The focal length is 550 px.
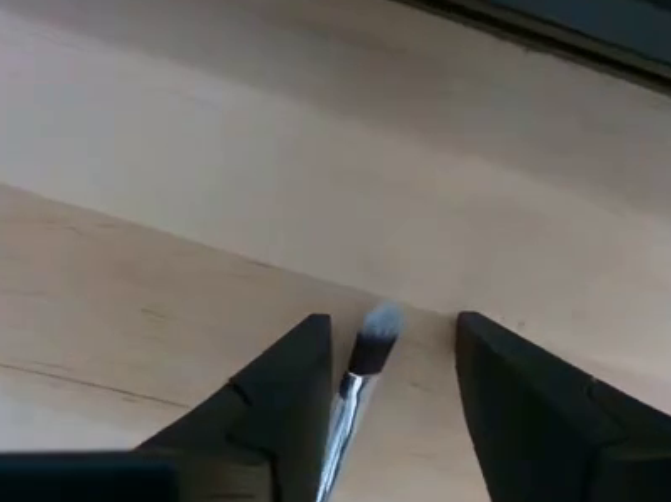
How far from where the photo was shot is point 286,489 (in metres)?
0.067

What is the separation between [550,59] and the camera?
95 mm

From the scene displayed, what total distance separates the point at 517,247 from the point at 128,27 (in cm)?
8.0

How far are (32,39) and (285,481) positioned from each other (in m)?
0.086

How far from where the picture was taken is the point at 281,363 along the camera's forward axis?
0.268 feet

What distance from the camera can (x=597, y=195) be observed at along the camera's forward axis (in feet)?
0.327

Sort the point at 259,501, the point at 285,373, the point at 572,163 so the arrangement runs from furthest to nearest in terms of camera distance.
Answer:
1. the point at 572,163
2. the point at 285,373
3. the point at 259,501

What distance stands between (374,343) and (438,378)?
0.015m

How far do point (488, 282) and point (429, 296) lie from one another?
12 millimetres

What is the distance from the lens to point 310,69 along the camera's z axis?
3.80 inches

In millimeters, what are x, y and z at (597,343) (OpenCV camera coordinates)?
(52, 18, 107)

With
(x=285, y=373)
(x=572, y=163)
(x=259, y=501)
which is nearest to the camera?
(x=259, y=501)

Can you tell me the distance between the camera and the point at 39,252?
106 millimetres

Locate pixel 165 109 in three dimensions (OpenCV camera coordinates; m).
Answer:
(-0.030, -0.025, 0.099)

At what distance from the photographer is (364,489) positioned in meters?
0.115

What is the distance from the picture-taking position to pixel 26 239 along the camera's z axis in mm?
105

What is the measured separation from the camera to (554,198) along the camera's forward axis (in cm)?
10.0

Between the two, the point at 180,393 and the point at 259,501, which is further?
the point at 180,393

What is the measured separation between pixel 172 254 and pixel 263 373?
3.8 cm

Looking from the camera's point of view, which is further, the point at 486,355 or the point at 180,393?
the point at 180,393

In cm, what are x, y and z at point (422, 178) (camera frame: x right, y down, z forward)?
(1.6, -1.3, 10.0)

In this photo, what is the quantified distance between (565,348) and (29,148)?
0.357ft

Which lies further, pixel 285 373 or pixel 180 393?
pixel 180 393
